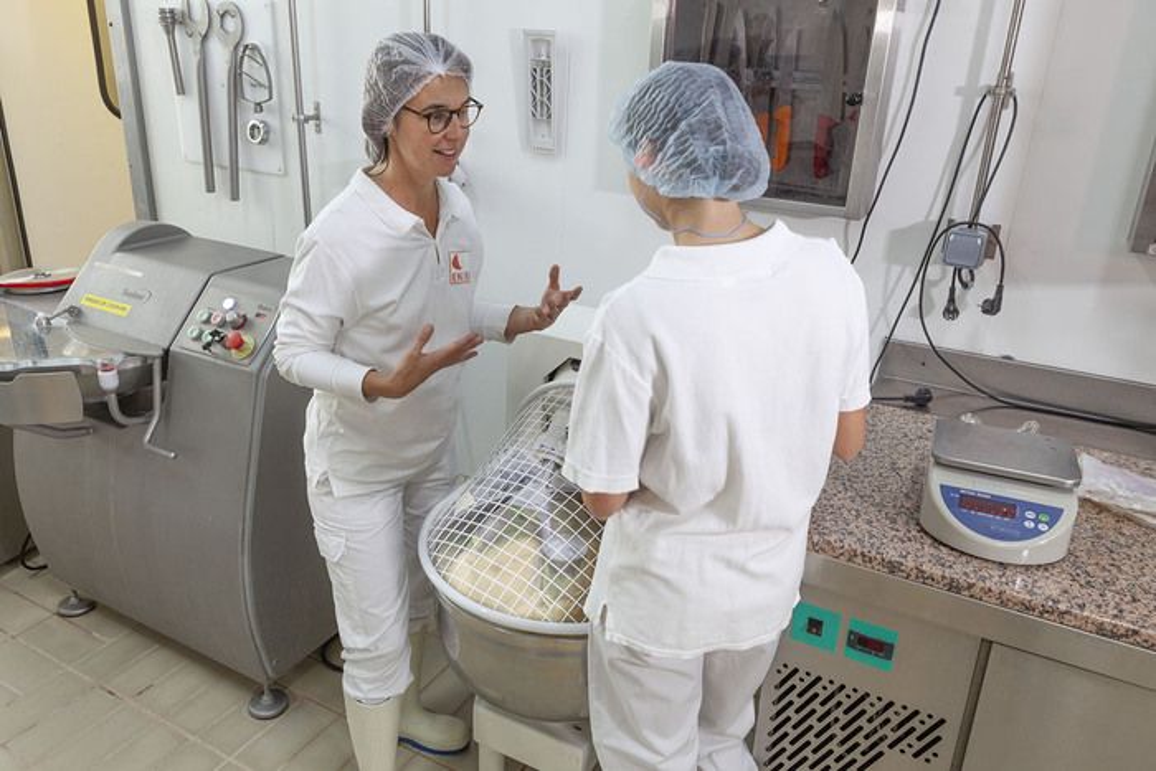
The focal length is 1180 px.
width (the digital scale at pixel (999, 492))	24.5 cm
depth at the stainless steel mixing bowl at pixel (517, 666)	231.2 cm
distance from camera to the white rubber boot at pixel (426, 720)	304.3 cm
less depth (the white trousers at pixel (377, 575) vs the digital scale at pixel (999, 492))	The digital scale
